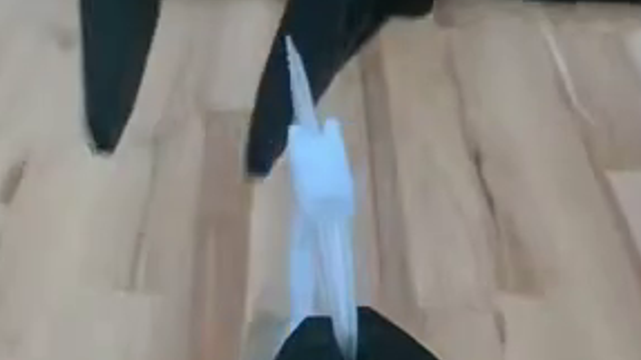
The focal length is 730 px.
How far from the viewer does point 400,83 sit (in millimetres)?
525

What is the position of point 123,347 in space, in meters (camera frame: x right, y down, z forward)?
(-0.093, 0.079, 0.333)

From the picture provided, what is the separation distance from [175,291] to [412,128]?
0.667 feet

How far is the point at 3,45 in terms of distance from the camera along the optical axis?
51.4cm

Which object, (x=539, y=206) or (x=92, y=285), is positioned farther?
(x=539, y=206)

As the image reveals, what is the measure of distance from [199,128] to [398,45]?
0.181 meters

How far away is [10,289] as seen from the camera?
35.0 centimetres

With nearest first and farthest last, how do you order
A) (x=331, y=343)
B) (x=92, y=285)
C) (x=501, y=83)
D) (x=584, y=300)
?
(x=331, y=343) → (x=92, y=285) → (x=584, y=300) → (x=501, y=83)

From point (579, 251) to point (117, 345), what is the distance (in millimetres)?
256

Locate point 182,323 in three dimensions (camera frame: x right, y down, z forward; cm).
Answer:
(-6.8, 7.0, 34.8)

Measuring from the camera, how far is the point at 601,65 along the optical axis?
57.0 cm

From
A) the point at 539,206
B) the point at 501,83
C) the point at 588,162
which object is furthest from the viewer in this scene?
the point at 501,83

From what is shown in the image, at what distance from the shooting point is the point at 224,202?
16.32 inches

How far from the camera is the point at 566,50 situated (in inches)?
22.95

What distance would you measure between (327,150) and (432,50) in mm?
454

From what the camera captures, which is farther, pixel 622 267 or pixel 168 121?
pixel 168 121

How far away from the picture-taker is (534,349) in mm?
359

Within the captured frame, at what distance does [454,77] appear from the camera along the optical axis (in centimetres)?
53.7

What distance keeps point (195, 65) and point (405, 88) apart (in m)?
0.149

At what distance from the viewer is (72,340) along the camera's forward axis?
0.333 m

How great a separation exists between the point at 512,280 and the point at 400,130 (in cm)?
13.5

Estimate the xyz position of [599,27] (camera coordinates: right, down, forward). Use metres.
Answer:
(0.225, -0.122, 0.616)

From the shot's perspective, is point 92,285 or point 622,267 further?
point 622,267
